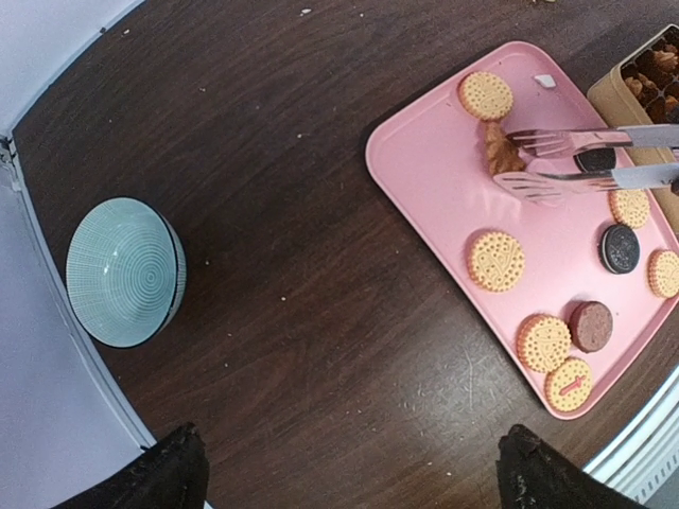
If the camera swivels sideways, in which direction, left or right, is the brown cookie seen at (590, 322) lost before it is ever centred? Left
Which direction of camera yaw, left or right, would take the brown cookie seen at (590, 322) farther from the middle of the image? Left
